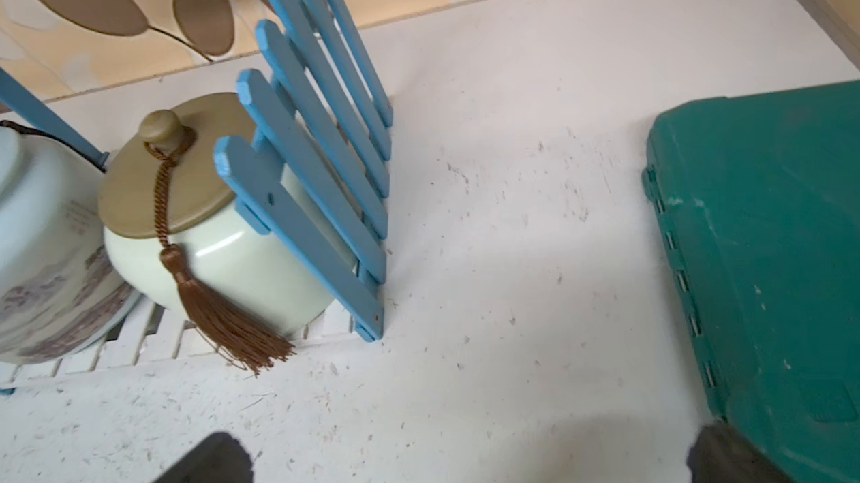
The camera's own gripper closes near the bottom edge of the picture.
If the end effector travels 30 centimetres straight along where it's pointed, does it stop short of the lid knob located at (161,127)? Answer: no
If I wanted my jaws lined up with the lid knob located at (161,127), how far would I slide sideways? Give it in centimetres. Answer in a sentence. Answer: Relative to the jaws, the side-to-side position of the lid knob located at (161,127) is 15.7 centimetres left.
